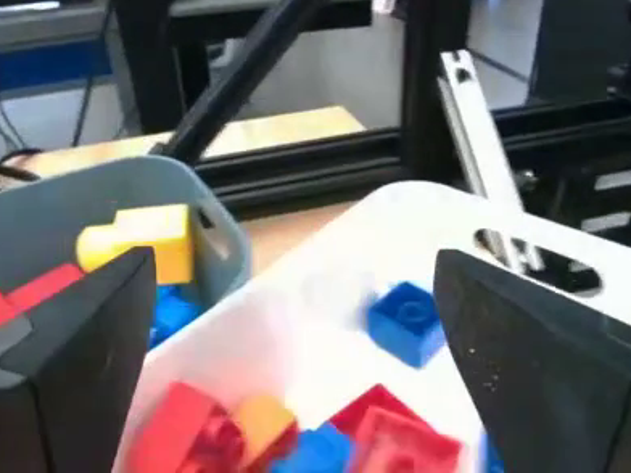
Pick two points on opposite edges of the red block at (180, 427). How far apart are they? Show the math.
Real size: about 3.5 cm
Endpoints: (140, 427), (237, 427)
Size in the image = 237 - 140 = 97 px
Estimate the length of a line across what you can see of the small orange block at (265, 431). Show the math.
Real size: about 2.1 cm
Endpoints: (244, 436), (296, 426)
Size in the image = sqrt((296 - 244)^2 + (436 - 426)^2) = 53 px
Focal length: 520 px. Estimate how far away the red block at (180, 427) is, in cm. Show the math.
Distance from the camera = focal length * real size / size in the image = 520 * 3.5 / 97 = 18.8 cm
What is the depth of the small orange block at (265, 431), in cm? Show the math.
Distance from the camera = focal length * real size / size in the image = 520 * 2.1 / 53 = 20.6 cm
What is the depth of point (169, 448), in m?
0.18
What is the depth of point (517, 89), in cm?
266.5
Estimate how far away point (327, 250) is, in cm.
23.2
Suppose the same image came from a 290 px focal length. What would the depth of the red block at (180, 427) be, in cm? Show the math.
Distance from the camera = focal length * real size / size in the image = 290 * 3.5 / 97 = 10.5 cm
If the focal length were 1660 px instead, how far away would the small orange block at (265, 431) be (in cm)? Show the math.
Distance from the camera = focal length * real size / size in the image = 1660 * 2.1 / 53 = 65.8 cm
